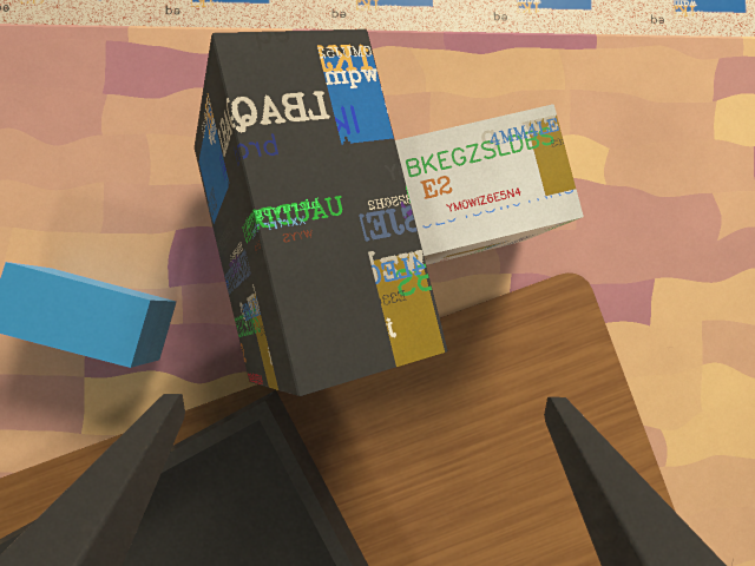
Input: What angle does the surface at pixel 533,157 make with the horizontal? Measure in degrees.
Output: Approx. 0 deg
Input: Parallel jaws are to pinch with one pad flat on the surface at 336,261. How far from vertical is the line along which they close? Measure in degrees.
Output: Approx. 20 deg
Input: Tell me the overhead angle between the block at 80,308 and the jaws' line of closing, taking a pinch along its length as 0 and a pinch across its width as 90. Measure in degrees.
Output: Approx. 14 deg
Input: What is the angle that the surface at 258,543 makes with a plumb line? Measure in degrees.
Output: Approx. 90 deg
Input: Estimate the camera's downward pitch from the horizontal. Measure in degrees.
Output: Approx. 86 deg
